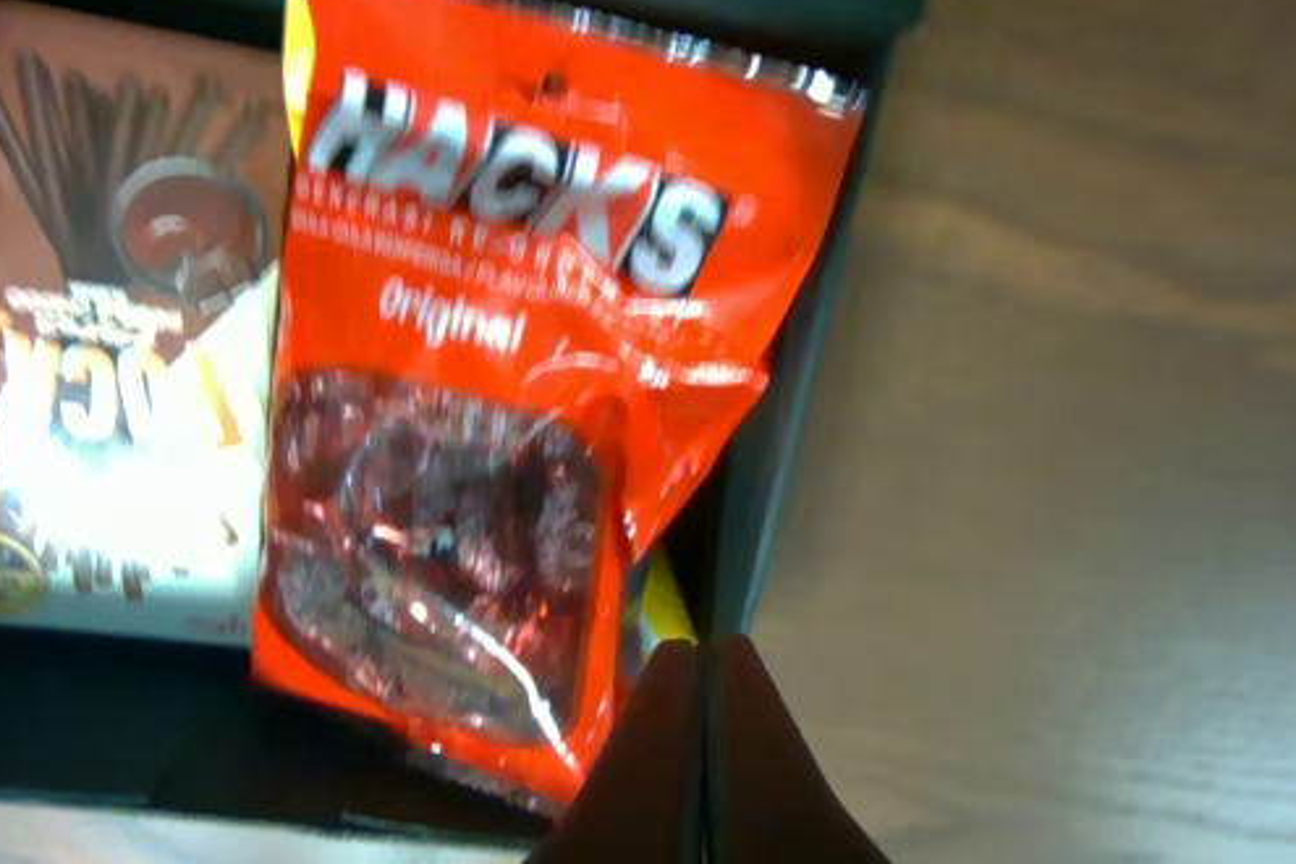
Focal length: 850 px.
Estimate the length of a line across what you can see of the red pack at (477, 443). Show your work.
Actual span ≈ 15.6 cm
Opposite edges: (402, 733), (589, 13)
Span in the image = sqrt((589 - 402)^2 + (733 - 13)^2) = 744 px
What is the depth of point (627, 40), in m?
0.154
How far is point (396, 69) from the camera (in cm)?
16.0
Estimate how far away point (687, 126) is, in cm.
15.5
